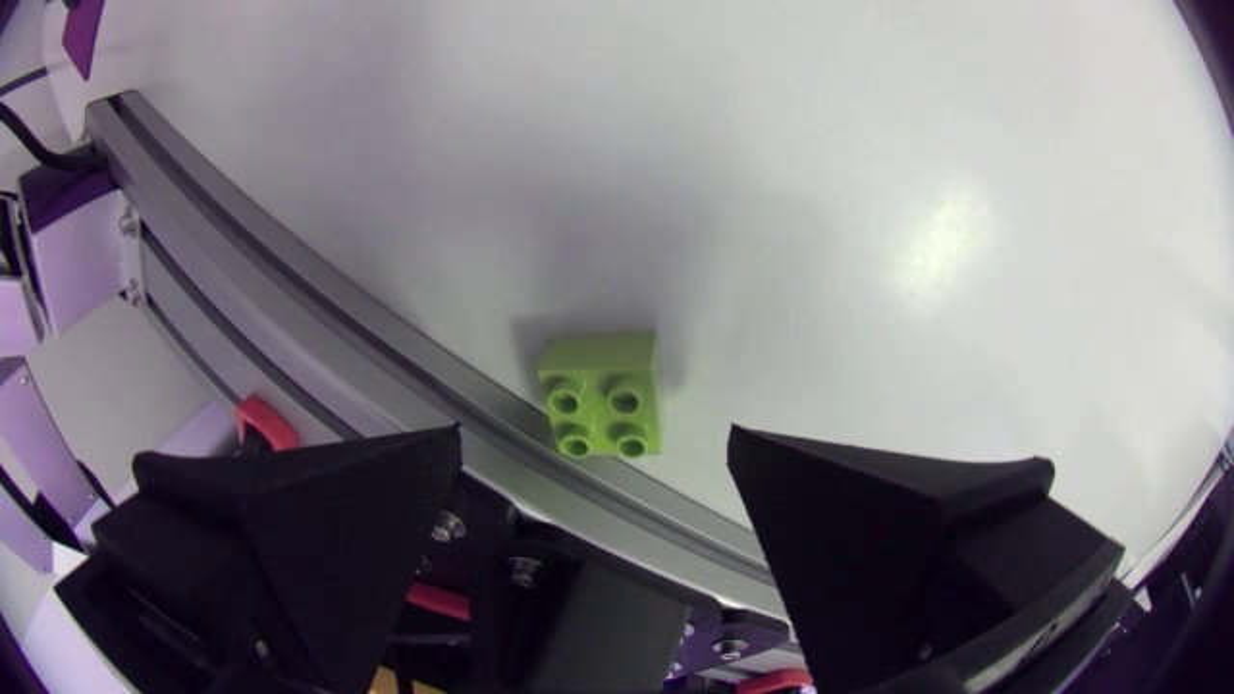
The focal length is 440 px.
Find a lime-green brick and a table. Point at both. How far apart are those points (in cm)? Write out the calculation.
Lime-green brick: at (602, 394), depth ≈ 11.4 cm
Table: at (810, 193), depth ≈ 9.9 cm
Offset across the image ≈ 7.4 cm
Depth offset = 11.4 − 9.9 = 1.5 cm
Total distance = √(offset across the image² + depth offset²) = √(7.4² + 1.5²) = 7.6 cm
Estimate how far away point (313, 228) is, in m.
0.131
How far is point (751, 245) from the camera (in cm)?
10.9
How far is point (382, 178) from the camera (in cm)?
11.8
